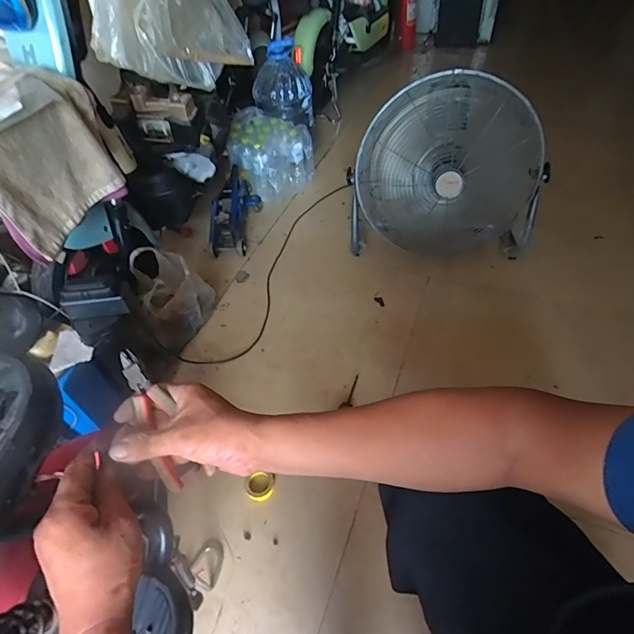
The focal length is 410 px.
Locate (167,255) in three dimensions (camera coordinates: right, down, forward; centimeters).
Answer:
(-38.4, -15.7, 105.1)

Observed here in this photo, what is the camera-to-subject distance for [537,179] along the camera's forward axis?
109.1cm

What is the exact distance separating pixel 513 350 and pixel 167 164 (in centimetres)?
107.8

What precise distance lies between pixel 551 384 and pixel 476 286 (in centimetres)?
35.1

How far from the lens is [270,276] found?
1.315m

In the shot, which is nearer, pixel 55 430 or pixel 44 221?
pixel 55 430

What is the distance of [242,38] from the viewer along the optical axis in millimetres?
933

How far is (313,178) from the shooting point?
5.398 ft

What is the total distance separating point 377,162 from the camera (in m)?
1.122

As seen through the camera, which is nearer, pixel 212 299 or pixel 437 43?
pixel 212 299

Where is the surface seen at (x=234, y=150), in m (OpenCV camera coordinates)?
(-0.305, -0.617, 1.517)

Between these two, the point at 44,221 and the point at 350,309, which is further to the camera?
the point at 350,309

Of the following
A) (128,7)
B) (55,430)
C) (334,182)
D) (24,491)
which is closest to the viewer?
(24,491)

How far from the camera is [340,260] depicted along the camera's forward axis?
4.338ft

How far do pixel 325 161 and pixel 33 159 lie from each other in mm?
1144

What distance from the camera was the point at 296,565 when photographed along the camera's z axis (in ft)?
2.593

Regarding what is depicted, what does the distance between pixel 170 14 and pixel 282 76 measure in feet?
2.588

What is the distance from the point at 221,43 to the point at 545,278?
114.5cm

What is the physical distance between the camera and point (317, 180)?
1.661 meters

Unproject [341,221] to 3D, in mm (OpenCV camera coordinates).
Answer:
(87, -340, 1462)

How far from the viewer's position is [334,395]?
1008 mm

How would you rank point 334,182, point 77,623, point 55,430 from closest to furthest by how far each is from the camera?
1. point 77,623
2. point 55,430
3. point 334,182

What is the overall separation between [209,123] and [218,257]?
0.411 meters
